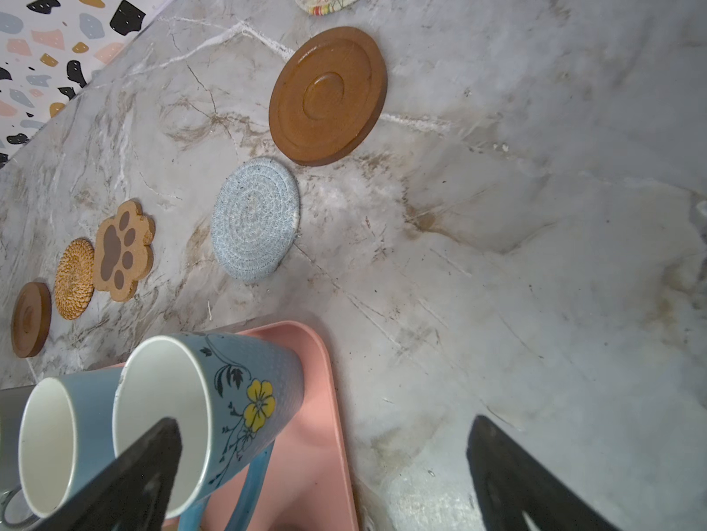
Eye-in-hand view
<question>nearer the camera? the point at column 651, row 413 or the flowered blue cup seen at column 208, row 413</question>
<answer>the flowered blue cup seen at column 208, row 413</answer>
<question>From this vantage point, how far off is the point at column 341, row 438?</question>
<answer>roughly 20.7 cm</answer>
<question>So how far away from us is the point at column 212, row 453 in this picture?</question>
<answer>roughly 12.9 cm</answer>
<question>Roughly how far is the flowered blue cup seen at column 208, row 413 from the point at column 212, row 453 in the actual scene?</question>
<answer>roughly 1.6 cm</answer>
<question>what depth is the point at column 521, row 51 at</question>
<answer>roughly 20.3 cm</answer>
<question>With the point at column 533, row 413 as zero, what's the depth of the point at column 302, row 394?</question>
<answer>roughly 4.4 cm</answer>
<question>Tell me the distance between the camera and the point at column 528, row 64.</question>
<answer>roughly 20.0 cm</answer>
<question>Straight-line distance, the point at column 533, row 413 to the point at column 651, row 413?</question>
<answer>roughly 4.9 cm</answer>
